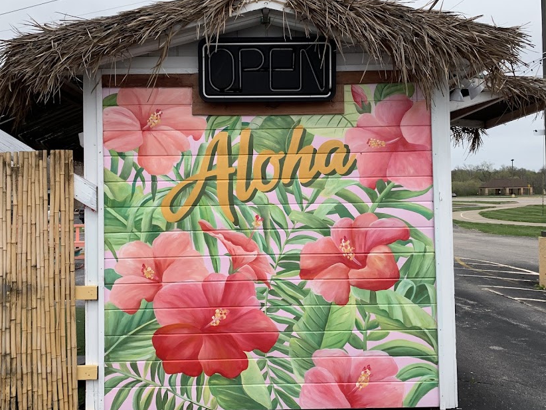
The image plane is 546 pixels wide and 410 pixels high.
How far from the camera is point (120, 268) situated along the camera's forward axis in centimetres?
371

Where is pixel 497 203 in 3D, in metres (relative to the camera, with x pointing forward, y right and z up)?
(51.79, 26.60, 0.18)

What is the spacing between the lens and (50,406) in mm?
3601

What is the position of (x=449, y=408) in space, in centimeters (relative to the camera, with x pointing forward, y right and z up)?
(387, 155, -178)

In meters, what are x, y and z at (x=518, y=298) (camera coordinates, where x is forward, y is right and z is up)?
(8.44, 4.70, -1.79)

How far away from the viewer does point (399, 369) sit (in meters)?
3.79

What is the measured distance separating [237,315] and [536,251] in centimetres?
1536

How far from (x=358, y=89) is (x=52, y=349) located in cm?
343

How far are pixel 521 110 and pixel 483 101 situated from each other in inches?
28.5

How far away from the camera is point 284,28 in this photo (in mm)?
3700

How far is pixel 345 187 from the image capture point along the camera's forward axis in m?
3.79

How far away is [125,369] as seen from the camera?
3.71 metres

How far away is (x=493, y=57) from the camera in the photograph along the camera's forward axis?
3566 mm

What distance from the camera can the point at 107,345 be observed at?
146 inches

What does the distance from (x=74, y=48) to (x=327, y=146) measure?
222 centimetres

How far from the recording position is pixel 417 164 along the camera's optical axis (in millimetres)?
3808

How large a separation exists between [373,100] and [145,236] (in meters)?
2.32

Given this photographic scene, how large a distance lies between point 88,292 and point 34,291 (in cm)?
44
